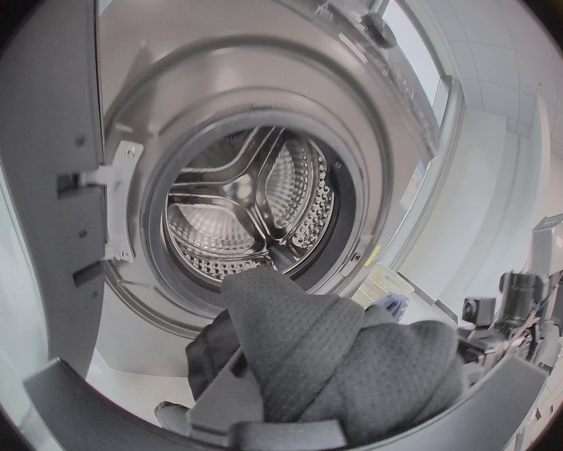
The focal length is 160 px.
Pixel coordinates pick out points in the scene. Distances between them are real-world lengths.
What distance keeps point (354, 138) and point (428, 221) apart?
242.7 cm

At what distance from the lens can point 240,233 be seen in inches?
20.48

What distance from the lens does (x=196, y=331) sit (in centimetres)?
23.7

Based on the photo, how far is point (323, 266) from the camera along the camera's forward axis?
30.8 centimetres

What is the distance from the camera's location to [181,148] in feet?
0.414

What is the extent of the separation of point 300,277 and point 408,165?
1.020 feet

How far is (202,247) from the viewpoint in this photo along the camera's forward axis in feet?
1.527

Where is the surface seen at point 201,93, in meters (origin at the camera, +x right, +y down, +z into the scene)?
(-0.072, -0.120, 0.115)

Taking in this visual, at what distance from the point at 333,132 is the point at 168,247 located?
26.8cm

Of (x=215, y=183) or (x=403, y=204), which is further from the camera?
(x=215, y=183)

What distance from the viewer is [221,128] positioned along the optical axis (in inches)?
5.22

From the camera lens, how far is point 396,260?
175.1 cm

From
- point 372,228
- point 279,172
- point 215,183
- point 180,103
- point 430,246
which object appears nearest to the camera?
point 180,103

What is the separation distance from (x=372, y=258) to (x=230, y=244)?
412mm

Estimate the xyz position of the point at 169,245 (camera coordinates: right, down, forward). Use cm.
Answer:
(-16.6, 2.9, 21.5)

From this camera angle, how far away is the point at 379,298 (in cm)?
51.9

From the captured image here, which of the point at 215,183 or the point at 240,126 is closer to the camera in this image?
the point at 240,126

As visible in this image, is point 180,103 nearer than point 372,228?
Yes

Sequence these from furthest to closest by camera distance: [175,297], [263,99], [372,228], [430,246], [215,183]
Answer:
[430,246]
[215,183]
[372,228]
[175,297]
[263,99]

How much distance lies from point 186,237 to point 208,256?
0.291 ft

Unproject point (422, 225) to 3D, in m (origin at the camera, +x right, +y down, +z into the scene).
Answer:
(1.783, -0.016, 1.686)

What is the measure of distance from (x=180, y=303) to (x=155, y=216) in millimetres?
134

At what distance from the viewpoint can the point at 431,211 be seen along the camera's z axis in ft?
5.505
